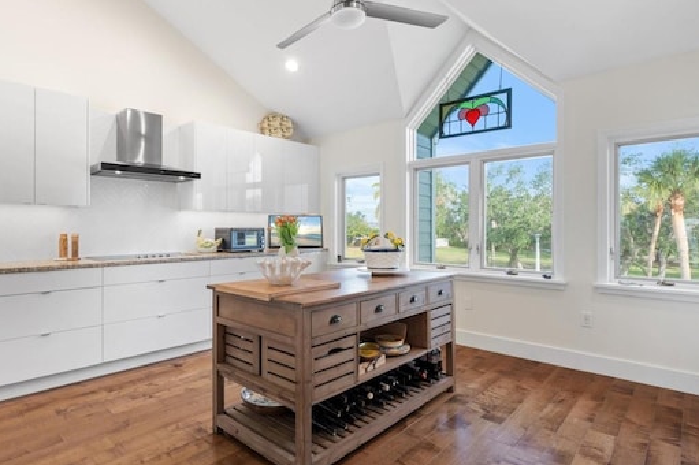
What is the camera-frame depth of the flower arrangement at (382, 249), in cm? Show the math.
Edges: (361, 246), (404, 247)
Physical size across the view ≈ 29.8 cm
Size in the image = sqrt((404 - 361)^2 + (247 - 246)^2) = 43 px
Focal length ≈ 400 px
Depth = focal length * physical size / size in the image = 400 * 29.8 / 43 = 277.2 cm
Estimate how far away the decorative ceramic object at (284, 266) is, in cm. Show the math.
Edges: (268, 283), (305, 258)
Physical size across the view ≈ 23.7 cm
Size in the image = sqrt((305 - 268)^2 + (283 - 258)^2) = 45 px
Depth = focal length * physical size / size in the image = 400 * 23.7 / 45 = 210.7 cm
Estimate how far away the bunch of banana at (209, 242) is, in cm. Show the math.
Edges: (195, 241), (221, 241)
Physical size across the view ≈ 28.8 cm
Size in the image = 221 - 195 = 26 px
Depth = focal length * physical size / size in the image = 400 * 28.8 / 26 = 443.1 cm
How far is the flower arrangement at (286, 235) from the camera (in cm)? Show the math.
Edges: (287, 215), (287, 255)
Physical size across the view ≈ 21.7 cm
Size in the image = 255 - 215 = 40 px
Depth = focal length * physical size / size in the image = 400 * 21.7 / 40 = 217.0 cm
